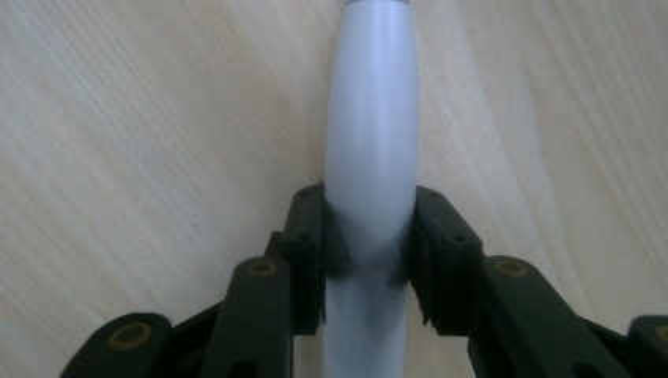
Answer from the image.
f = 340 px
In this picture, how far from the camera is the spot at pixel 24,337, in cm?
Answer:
12.5 cm
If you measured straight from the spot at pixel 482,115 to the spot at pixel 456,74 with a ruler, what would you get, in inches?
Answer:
0.6 in
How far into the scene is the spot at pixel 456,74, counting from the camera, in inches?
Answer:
4.2 in
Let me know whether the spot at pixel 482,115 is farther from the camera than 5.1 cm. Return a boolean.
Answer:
true
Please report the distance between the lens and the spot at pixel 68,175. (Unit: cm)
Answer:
11.0 cm
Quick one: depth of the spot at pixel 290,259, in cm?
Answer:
7.2 cm
